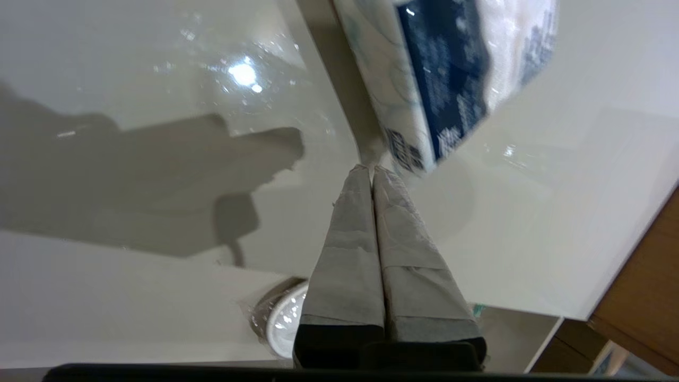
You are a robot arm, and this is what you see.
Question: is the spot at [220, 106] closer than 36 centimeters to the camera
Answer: yes

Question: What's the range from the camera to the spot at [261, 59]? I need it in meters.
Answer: 0.167

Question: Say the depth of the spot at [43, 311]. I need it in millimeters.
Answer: 324

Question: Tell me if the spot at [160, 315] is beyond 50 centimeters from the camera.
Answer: no

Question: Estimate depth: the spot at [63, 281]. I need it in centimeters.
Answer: 32.4

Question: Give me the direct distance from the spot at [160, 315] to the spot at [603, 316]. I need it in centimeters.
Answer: 64.5

